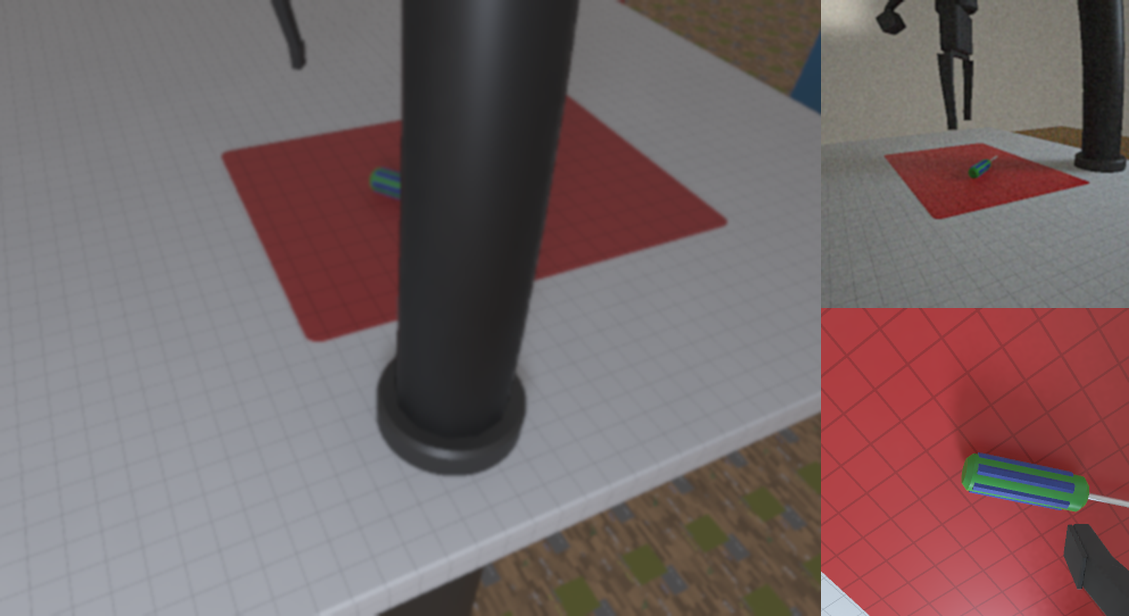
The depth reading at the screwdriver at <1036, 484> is 24 centimeters.
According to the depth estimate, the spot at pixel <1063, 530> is 28 centimeters from the camera.
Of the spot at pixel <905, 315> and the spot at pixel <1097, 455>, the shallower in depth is the spot at pixel <905, 315>.
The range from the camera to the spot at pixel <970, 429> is 25 centimeters.
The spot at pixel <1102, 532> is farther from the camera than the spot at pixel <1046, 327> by 5 centimeters.
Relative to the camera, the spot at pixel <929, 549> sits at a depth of 28 centimeters.
